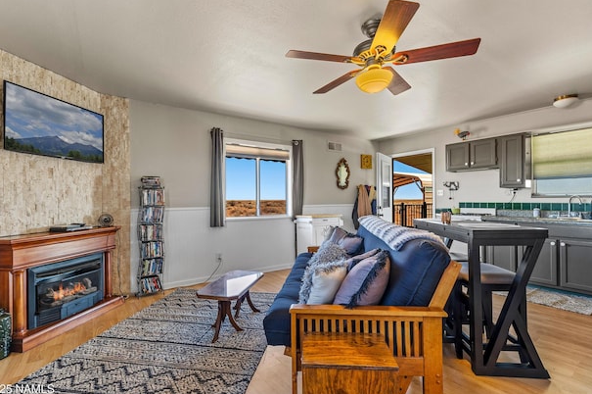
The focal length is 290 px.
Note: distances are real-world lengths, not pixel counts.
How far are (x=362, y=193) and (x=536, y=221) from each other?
2781 millimetres

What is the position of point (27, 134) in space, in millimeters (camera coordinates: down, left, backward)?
(-556, 2403, -2578)

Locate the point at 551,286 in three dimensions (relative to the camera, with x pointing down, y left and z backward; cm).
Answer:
(112, -319, -373)

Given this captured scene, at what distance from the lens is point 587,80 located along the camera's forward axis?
129 inches

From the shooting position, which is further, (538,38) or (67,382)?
(538,38)

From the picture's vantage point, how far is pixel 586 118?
3915 mm

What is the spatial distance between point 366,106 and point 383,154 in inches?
80.3

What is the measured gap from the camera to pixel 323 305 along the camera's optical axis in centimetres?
152

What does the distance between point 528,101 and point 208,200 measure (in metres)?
4.53

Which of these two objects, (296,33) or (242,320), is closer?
(296,33)

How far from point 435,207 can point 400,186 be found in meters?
3.55

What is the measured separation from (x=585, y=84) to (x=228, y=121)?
4.41 m

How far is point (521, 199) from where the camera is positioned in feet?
14.7

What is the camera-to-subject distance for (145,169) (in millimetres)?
3769

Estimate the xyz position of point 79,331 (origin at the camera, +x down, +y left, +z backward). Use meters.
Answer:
(1.23, 1.98, -2.64)

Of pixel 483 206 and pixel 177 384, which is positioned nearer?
pixel 177 384

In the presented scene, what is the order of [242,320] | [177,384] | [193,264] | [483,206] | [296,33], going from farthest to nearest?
[483,206], [193,264], [242,320], [296,33], [177,384]

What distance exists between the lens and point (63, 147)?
115 inches

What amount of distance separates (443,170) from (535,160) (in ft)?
4.27

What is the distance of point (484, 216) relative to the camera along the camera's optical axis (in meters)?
4.49

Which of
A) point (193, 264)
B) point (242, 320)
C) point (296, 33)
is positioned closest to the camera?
point (296, 33)

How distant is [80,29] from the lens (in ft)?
7.15

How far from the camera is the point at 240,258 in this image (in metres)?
4.51
